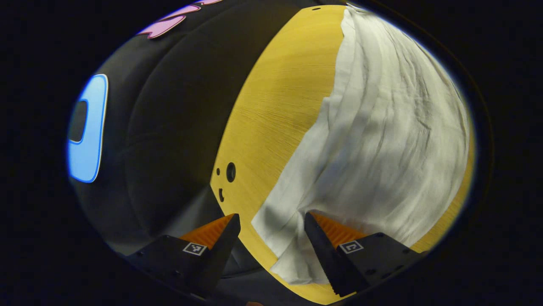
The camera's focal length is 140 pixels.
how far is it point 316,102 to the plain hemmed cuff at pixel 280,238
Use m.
~0.247 m.

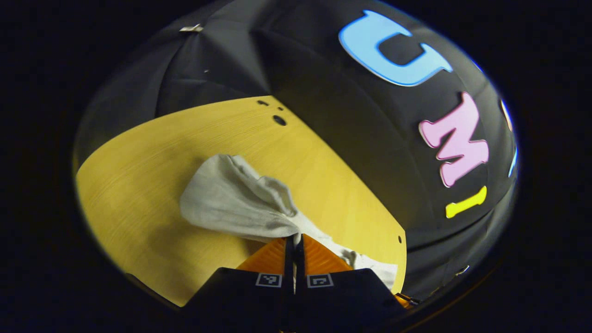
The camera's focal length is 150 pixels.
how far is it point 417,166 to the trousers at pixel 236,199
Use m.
~0.601 m.

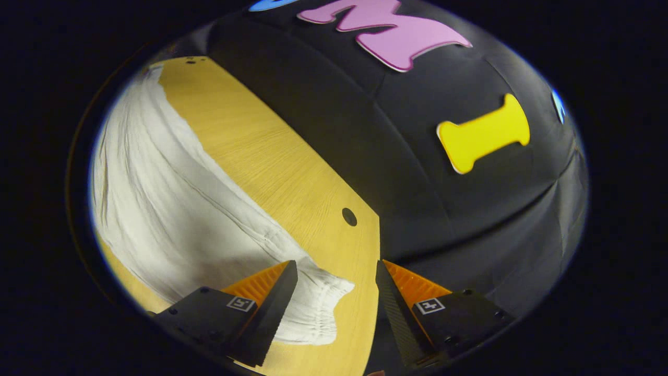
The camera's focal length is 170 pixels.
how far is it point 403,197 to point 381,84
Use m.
~0.375 m.

